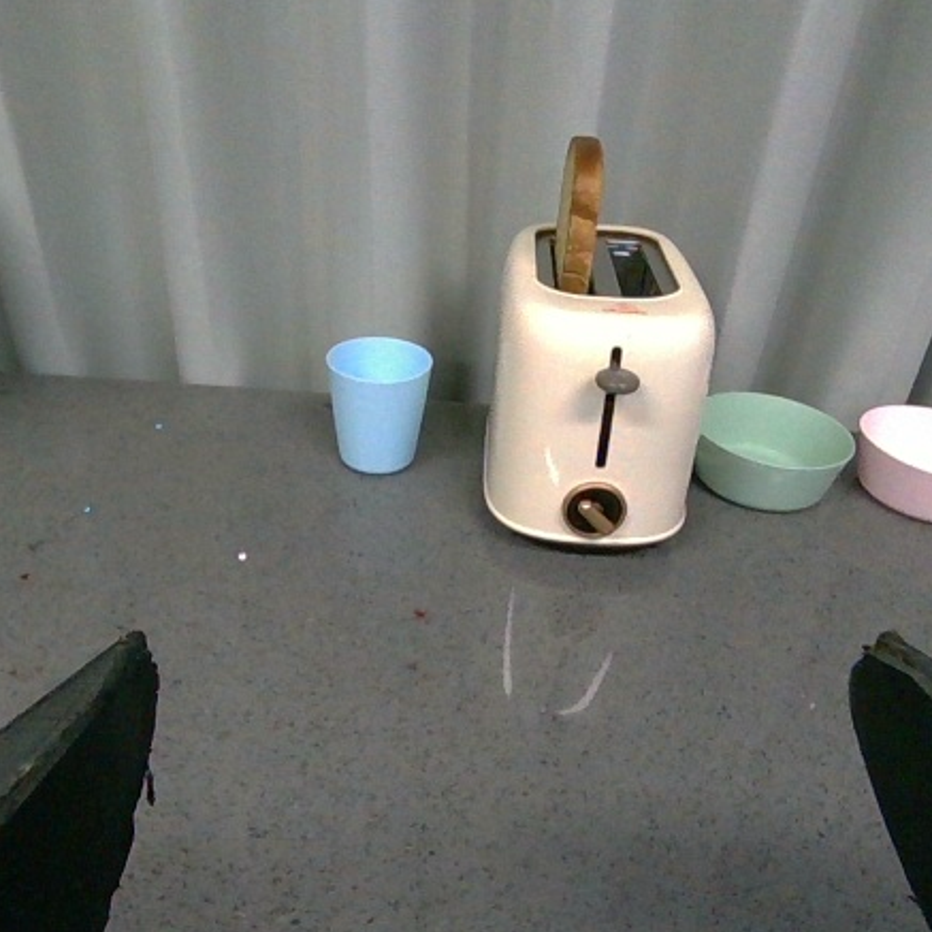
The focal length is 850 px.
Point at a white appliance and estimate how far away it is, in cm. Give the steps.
Position in the image: (604, 372)
Opposite edges: (497, 375), (705, 397)
Size in the image = sqrt((705 - 497)^2 + (397 - 375)^2) = 209 px
Actual size: about 12.5 cm
Distance from the camera = focal length * actual size / size in the image = 850 * 12.5 / 209 = 50.8 cm
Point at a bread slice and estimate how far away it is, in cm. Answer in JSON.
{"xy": [581, 195], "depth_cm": 52.0}
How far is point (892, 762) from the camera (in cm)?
9.2
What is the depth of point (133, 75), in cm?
63.5
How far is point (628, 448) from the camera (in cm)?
51.0
